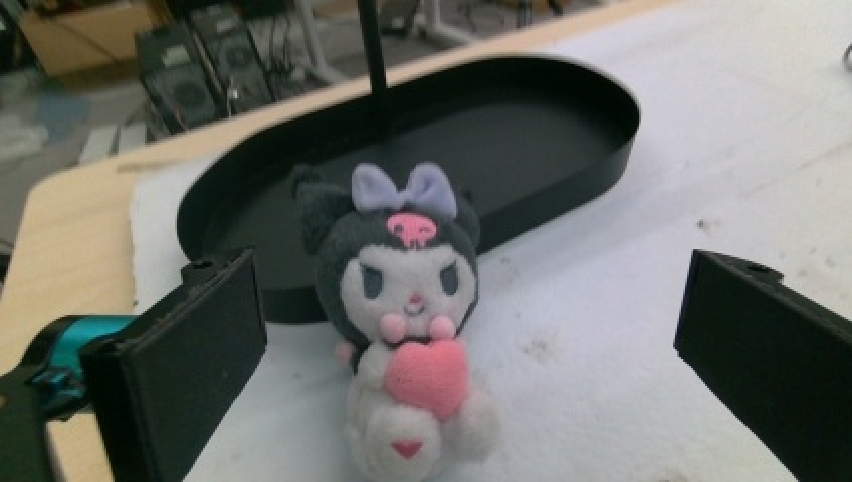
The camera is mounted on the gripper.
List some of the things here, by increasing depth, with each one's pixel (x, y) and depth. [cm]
1. black and white plush toy: [396, 276], 15.2 cm
2. black oval tray: [529, 139], 31.3 cm
3. black speaker: [173, 77], 121.8 cm
4. black speaker: [228, 45], 139.1 cm
5. cardboard box: [101, 35], 187.6 cm

